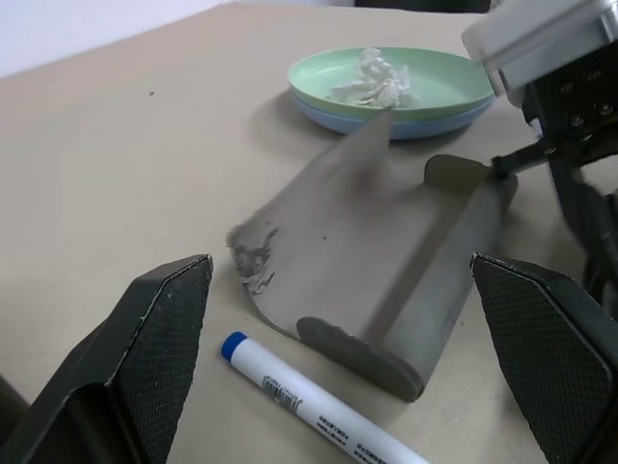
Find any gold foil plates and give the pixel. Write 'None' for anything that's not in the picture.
None
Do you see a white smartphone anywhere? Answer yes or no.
no
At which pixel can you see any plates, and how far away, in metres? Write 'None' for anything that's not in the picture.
[446, 85], 0.37 m
